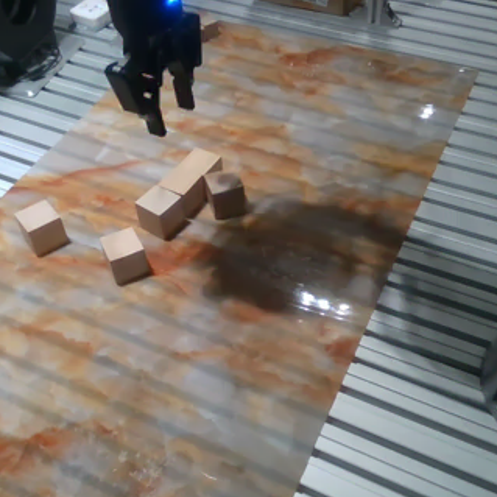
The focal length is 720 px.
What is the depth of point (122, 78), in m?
0.732
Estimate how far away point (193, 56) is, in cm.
82.1
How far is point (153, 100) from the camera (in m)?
0.780
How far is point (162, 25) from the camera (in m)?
0.723
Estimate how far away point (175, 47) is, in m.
0.773
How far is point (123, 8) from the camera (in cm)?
70.9
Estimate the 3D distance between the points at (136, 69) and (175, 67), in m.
0.063
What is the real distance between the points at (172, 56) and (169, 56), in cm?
0.6
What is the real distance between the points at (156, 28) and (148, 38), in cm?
2.5
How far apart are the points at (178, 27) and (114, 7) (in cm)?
8.5
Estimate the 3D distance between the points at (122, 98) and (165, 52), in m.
0.070
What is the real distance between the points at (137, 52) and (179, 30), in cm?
7.0
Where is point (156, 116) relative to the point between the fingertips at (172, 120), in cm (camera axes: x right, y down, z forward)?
-1.2, 0.3, -4.2
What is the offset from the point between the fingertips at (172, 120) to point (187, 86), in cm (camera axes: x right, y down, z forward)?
2.0, -3.7, -1.2
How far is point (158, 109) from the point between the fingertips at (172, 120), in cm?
4.7
